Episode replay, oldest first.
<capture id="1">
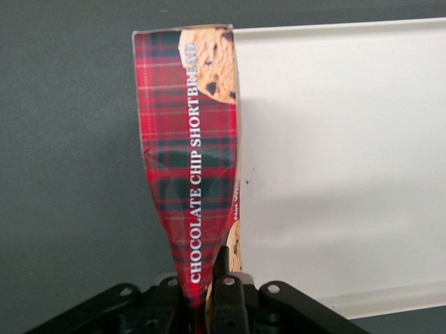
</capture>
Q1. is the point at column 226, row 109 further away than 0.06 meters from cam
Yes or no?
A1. yes

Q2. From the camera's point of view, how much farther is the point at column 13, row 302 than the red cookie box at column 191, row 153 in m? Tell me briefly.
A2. That's about 0.127 meters.

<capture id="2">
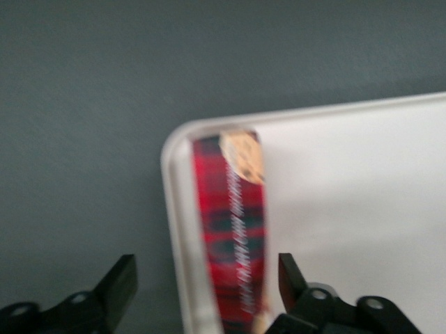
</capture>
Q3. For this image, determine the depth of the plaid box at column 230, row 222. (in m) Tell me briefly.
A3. The depth is 0.148 meters.

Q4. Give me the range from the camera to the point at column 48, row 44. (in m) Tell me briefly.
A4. The depth is 0.210 meters.

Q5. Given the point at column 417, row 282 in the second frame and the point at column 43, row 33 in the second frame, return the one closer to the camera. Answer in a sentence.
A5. The point at column 43, row 33 in the second frame sits closer.

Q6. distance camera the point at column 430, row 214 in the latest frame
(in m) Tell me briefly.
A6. Its depth is about 0.245 meters.

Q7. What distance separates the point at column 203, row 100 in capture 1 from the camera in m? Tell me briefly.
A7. Depth: 0.100 meters.

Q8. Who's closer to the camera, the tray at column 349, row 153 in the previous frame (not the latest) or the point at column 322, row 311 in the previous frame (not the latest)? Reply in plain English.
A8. The point at column 322, row 311 in the previous frame (not the latest), by the look of it.

